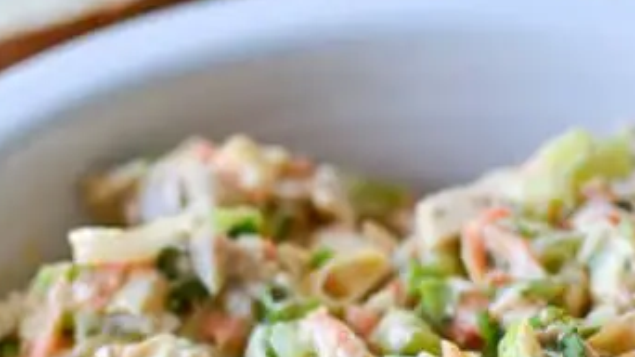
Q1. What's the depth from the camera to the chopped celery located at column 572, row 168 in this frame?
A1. 47.3 centimetres

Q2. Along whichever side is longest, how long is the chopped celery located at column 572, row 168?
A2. 1.9 centimetres

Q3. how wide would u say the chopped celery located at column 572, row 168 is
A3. 1.0 centimetres

